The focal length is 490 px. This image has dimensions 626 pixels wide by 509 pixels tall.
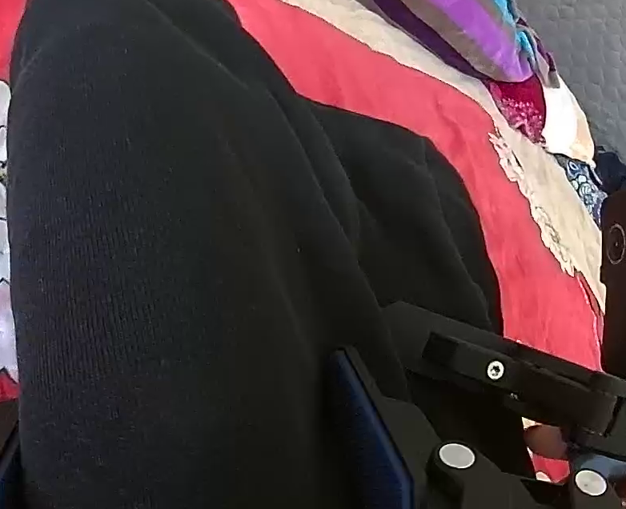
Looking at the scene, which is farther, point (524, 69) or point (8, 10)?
point (524, 69)

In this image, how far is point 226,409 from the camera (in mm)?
88

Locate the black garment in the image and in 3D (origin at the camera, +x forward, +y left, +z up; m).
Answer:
(181, 247), at (0.095, 0.026, 0.001)

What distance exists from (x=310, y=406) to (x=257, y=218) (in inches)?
1.73

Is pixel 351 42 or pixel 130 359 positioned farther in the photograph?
pixel 351 42

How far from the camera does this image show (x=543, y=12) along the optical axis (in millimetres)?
1225

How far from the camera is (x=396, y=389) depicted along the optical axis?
120mm

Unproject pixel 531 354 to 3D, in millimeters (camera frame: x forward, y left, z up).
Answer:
(133, -65, -29)

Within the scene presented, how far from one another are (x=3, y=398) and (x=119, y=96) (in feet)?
0.35

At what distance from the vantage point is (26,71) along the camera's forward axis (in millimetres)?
108

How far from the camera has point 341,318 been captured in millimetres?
125

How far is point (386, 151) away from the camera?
0.615 feet

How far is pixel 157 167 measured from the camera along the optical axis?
0.326 feet

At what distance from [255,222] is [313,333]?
0.097 feet

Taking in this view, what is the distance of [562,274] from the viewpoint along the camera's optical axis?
1.767ft

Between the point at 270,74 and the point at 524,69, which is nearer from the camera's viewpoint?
the point at 270,74

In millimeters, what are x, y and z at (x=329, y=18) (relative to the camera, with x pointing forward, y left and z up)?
(567, -32, 290)

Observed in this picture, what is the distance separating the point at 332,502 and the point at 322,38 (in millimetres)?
431
